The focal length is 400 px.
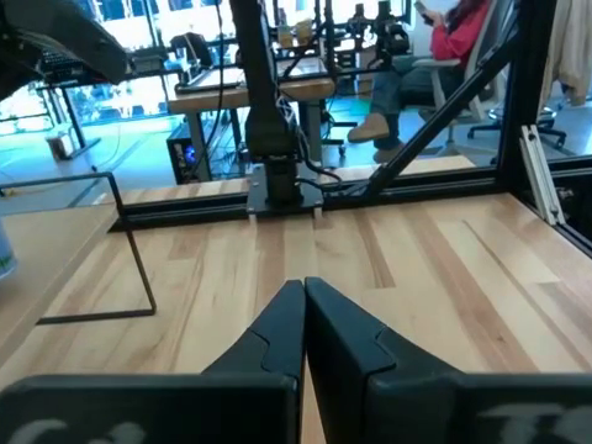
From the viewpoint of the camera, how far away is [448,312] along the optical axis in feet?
1.430

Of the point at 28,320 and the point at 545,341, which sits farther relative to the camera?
the point at 545,341

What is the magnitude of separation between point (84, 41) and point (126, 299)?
1.275ft

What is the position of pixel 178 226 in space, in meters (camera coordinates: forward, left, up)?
(0.669, 0.202, -0.007)

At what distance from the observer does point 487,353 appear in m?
0.383

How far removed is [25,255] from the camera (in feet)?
1.045

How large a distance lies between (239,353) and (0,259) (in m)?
0.281

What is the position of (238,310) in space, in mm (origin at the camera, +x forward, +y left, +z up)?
(465, 68, -104)

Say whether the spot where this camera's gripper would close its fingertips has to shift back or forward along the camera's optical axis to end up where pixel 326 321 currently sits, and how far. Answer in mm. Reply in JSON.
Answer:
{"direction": "back", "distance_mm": 30}

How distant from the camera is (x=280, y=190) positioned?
653 millimetres

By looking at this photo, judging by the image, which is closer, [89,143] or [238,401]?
[238,401]

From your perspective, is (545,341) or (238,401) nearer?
(238,401)

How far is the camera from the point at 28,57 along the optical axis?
212 millimetres

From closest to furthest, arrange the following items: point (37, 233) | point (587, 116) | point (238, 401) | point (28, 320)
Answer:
point (238, 401), point (28, 320), point (37, 233), point (587, 116)

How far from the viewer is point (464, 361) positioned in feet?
1.234

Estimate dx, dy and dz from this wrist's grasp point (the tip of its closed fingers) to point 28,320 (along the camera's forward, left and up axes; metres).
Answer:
(0.141, 0.180, -0.045)

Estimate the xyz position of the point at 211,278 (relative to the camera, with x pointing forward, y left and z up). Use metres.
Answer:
(0.526, 0.114, -0.075)

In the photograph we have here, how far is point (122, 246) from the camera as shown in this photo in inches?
24.68

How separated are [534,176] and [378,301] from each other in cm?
33.1

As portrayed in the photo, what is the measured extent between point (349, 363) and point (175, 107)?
1.971 meters

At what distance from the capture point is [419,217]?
2.048ft

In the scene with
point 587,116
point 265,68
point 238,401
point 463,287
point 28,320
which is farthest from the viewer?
point 587,116

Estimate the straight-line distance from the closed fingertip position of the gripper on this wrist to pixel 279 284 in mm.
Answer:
399

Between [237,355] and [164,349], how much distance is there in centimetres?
39.3

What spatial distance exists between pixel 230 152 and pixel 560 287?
2.512 metres

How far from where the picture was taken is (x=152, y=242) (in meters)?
0.627

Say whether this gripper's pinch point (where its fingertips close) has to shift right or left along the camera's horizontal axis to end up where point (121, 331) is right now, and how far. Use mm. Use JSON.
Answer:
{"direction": "left", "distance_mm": 204}
